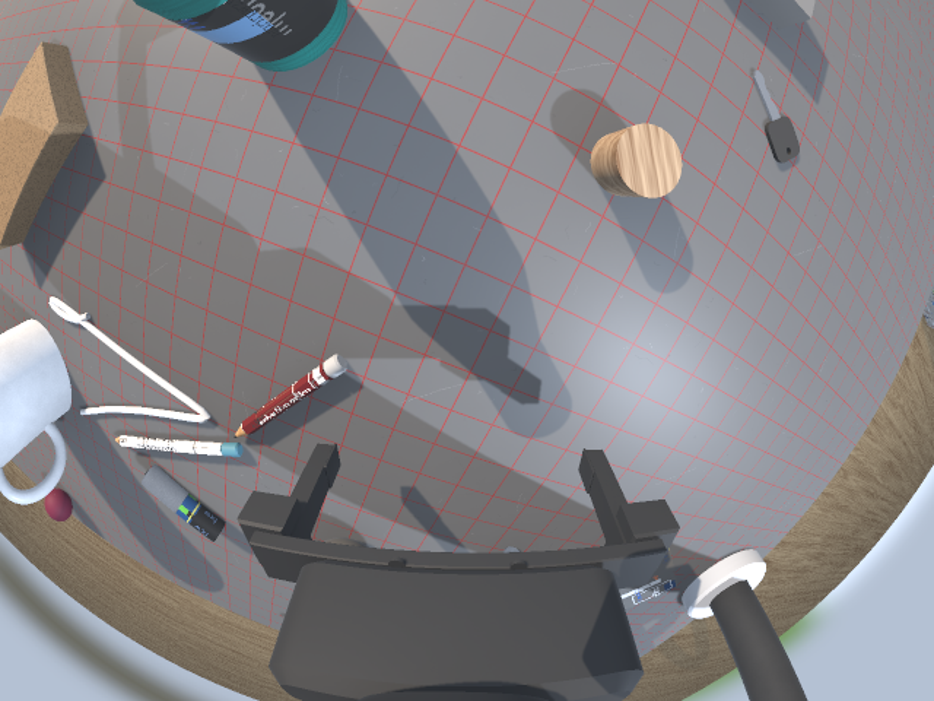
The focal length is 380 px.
Prompt: Estimate how much forward motion is left before the fingertips come level with the ball at pixel (63,503).
Response: Roughly 0.2 inches.

Prompt: Does the ball at pixel (63,503) lie left or right of the jaws?
Response: I'd say left.

Prompt: whats the distance gripper tips -> the key
Response: Estimated at 8.8 inches.

Prompt: Robot, how far forward along the gripper's axis is the pencil at pixel (294,395) from your fingertips?
Response: 0.8 inches from the fingertips.

Prompt: What is the forward (approach-axis) distance from the jaw tips to the battery?
Response: 0.5 inches.

Prompt: am I lined up on the pencil at pixel (294,395) to within 1.6 inches
(Y/N)
Response: N.

Prompt: What move do the gripper fingers need, in their own frame, to reach the pencil at pixel (183,446)?
Response: Travel 6.5 inches left, 0.8 inches down and 0.8 inches forward.

